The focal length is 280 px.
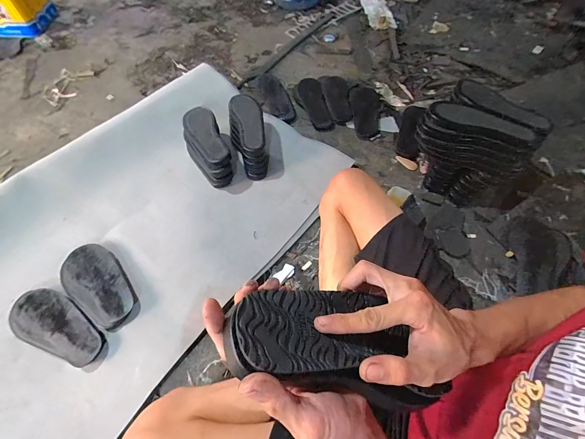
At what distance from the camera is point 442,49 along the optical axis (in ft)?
3.808

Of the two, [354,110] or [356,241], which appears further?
[354,110]

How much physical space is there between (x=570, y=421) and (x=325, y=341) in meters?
0.193

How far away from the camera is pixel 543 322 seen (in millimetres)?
336

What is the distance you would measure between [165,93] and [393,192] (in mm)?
777

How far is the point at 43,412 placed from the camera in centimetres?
54.0

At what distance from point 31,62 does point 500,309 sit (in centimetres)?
167.8

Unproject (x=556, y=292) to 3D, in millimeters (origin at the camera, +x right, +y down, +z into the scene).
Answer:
(337, 93, 361)

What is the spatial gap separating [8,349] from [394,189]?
0.958m

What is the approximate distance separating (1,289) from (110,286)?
9.98 inches

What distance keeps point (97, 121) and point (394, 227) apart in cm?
100.3

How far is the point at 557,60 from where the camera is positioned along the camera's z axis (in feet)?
3.744

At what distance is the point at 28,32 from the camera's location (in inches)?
46.00

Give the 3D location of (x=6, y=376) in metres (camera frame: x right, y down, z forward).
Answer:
(-0.574, 0.314, 0.567)

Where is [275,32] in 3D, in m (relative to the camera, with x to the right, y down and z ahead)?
(-0.079, -0.844, 1.276)

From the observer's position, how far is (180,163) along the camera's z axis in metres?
0.844

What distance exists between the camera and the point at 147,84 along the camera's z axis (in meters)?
1.070

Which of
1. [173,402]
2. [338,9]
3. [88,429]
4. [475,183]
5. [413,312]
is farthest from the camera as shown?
[338,9]

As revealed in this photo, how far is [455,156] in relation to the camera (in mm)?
725

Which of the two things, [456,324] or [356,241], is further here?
[356,241]

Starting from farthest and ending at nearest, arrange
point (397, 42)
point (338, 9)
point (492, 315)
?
point (338, 9)
point (397, 42)
point (492, 315)

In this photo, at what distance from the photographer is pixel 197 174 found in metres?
0.833

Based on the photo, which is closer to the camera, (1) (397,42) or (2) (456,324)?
(2) (456,324)
